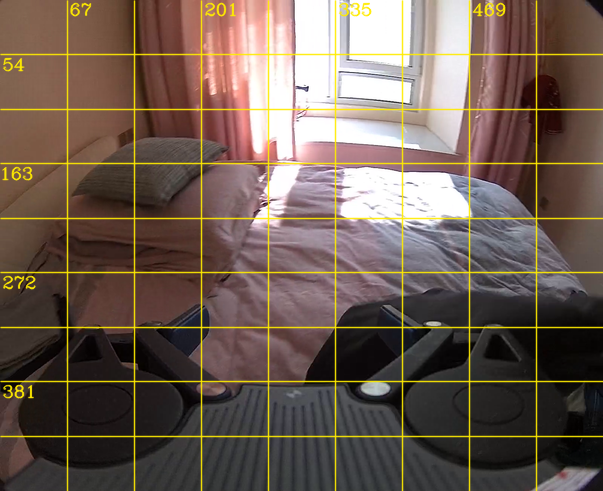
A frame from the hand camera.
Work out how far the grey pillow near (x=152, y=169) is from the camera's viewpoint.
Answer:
70.2 cm
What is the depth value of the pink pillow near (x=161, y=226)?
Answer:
73.5 cm
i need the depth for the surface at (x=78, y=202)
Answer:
79.0 cm
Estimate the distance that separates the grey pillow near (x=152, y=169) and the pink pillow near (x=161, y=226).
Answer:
16.1 cm
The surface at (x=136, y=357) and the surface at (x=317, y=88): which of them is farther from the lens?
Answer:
the surface at (x=317, y=88)
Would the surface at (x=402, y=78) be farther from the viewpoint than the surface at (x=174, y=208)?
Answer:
yes
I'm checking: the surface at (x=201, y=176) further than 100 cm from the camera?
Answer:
no
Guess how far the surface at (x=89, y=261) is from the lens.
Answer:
76.6 cm
